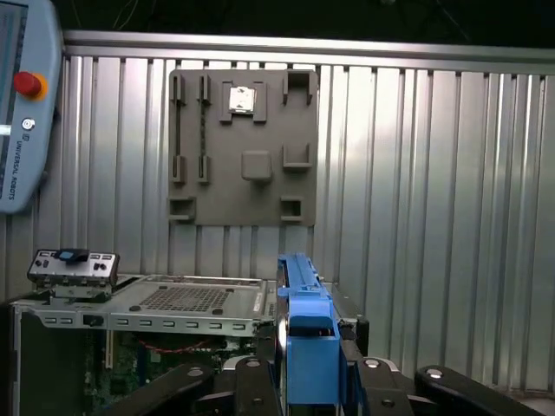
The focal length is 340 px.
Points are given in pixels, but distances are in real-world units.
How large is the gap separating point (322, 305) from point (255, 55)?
0.429 meters

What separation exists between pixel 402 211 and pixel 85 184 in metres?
0.453

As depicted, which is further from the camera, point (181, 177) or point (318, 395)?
point (181, 177)

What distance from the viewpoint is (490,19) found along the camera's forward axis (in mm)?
1271

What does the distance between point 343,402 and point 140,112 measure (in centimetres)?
47.0

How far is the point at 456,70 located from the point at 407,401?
510 mm

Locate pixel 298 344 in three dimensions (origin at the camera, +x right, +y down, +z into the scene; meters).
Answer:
(0.008, 0.052, 0.134)

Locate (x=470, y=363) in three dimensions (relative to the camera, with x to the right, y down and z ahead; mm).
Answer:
(277, 217, 486)

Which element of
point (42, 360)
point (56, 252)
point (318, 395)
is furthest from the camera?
point (42, 360)

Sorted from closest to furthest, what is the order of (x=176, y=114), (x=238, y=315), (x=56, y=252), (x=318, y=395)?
(x=318, y=395)
(x=238, y=315)
(x=56, y=252)
(x=176, y=114)

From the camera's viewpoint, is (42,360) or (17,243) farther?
(17,243)

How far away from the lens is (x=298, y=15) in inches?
50.15

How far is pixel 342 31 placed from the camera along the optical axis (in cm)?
127.5

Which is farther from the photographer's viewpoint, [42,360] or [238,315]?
[42,360]

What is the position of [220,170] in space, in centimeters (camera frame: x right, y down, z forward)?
(-7.9, -5.8, 47.8)

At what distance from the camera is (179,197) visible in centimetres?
44.1

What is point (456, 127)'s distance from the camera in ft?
1.575

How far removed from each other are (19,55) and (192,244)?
0.339 meters

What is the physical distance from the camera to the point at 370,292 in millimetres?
486

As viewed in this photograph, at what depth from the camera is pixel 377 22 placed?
1.270 metres

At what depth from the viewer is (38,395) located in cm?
38.2

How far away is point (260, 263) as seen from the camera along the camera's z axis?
48.7 cm
